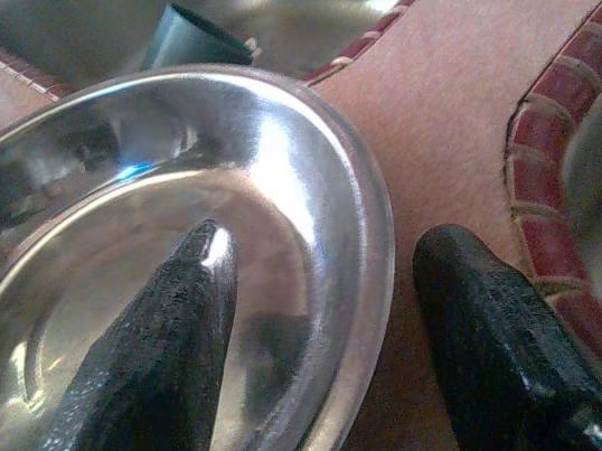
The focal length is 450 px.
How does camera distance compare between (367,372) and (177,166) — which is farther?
(177,166)

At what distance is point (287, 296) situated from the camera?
4.81 inches

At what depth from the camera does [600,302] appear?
93mm

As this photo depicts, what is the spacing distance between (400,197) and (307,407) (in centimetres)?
6.8

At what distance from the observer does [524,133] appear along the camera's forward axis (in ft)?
0.40

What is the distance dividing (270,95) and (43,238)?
97 mm

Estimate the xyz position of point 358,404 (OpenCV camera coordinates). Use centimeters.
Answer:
(0.8, 2.6, 6.6)

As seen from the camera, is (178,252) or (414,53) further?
(414,53)

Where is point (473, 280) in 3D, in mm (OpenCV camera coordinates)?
(30, 9, 78)

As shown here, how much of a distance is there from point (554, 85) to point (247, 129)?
9.1 cm

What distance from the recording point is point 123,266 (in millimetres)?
150

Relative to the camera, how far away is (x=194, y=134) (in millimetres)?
151

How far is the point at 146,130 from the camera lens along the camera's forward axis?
0.15 meters

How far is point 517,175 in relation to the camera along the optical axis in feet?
0.38

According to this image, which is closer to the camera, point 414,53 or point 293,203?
point 293,203

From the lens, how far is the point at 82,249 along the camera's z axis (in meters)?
0.16

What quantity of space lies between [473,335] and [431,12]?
0.14 m

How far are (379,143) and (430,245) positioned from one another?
45 millimetres

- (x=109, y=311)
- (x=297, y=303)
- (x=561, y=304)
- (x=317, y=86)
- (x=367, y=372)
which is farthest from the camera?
(x=317, y=86)

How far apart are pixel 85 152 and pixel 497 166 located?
0.13 metres

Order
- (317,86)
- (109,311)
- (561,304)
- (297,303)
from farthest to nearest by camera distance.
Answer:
(317,86), (109,311), (297,303), (561,304)

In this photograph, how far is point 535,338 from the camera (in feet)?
0.21

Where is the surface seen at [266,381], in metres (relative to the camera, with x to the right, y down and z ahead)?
(-0.008, 0.037, 0.109)
